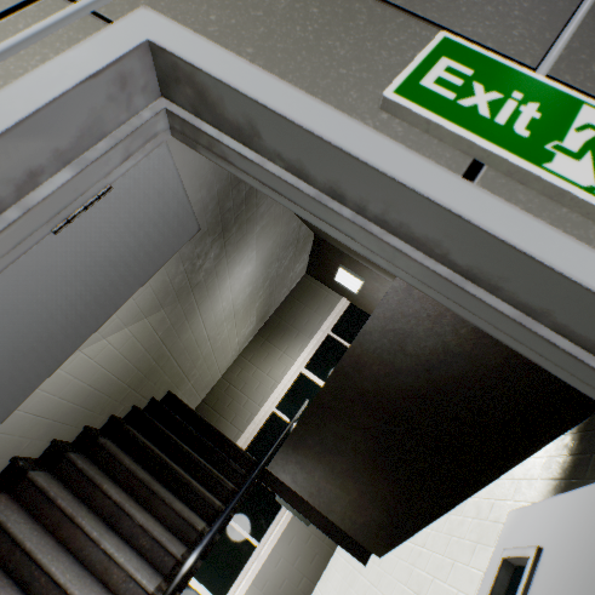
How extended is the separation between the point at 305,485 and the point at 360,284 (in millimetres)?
3534

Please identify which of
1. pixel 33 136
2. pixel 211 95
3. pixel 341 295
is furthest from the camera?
pixel 341 295

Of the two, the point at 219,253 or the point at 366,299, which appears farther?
the point at 366,299

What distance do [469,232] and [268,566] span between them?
639 cm

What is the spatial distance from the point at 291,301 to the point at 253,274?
2.51 metres

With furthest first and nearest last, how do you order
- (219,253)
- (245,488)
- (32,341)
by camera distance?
(219,253)
(245,488)
(32,341)

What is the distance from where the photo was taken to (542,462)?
8.90 ft

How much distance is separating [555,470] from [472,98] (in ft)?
8.70

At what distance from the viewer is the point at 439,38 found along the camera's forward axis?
0.86m

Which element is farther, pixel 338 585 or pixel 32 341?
pixel 338 585

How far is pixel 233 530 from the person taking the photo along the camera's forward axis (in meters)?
5.91

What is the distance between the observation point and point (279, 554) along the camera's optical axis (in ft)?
18.7

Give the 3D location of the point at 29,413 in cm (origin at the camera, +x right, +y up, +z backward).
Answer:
(-182, -78, -257)

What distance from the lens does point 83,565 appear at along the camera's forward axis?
2496 millimetres

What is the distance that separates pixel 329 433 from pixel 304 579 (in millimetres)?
3318

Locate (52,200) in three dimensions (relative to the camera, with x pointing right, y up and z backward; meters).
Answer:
(-0.50, 0.20, -0.77)

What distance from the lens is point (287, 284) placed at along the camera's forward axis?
697 centimetres

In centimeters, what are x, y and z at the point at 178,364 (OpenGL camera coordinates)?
(-140, -78, -451)

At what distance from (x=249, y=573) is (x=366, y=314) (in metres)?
4.66

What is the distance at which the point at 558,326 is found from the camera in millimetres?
715

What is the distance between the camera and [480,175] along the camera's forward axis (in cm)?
74

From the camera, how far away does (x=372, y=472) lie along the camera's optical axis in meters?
3.68
